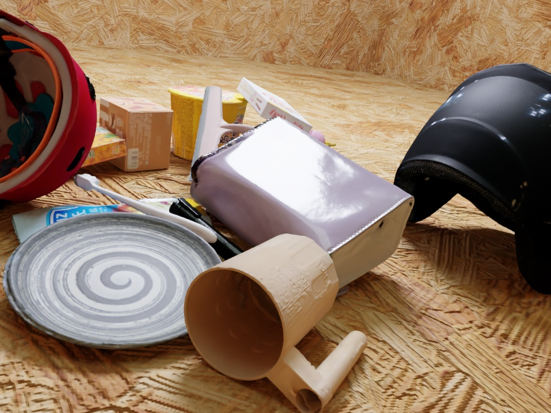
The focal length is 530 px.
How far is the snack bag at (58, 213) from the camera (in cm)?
54.7
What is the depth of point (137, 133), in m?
0.773
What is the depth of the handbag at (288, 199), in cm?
56.0
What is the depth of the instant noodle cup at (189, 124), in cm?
90.4
